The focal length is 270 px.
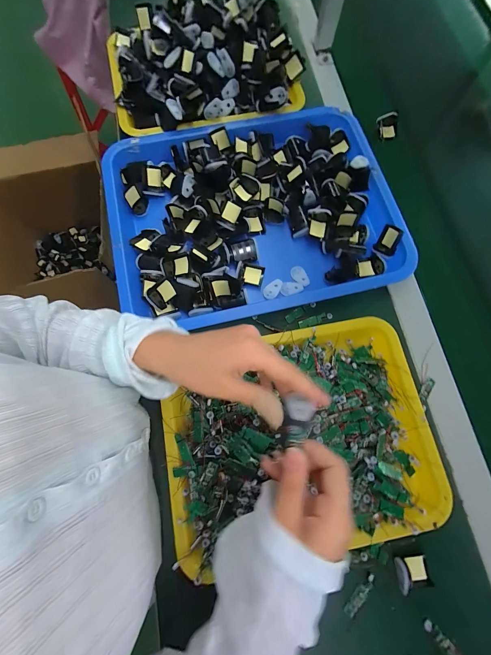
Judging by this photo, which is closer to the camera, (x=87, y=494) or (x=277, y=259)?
(x=87, y=494)

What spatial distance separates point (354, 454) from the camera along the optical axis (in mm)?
319

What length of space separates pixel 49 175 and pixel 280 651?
121.8 cm

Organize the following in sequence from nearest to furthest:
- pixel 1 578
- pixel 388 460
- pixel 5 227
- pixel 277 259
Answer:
pixel 1 578 → pixel 388 460 → pixel 277 259 → pixel 5 227

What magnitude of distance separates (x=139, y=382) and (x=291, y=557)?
0.586 ft

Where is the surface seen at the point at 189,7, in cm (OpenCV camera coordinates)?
(-9.2, -52.3, 42.9)

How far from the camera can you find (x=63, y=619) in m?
0.16

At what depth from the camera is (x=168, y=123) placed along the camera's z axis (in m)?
0.46

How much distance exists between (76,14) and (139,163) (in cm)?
72.4

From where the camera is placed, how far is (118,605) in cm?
18.9

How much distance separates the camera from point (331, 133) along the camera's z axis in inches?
18.17

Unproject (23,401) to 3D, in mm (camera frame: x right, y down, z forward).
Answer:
(-154, 52, 185)

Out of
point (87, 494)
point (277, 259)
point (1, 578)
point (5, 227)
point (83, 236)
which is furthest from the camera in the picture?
point (83, 236)

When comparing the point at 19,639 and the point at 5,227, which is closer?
the point at 19,639

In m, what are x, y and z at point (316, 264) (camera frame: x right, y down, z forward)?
(0.114, -0.100, 0.426)

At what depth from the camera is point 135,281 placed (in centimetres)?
39.5

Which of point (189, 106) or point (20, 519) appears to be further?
point (189, 106)

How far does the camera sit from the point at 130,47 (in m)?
0.48

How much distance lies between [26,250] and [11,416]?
1191mm

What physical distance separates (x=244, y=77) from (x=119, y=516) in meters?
0.62

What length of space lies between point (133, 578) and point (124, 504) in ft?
0.17

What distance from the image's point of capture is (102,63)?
0.84m

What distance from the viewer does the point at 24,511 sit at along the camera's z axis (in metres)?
0.15
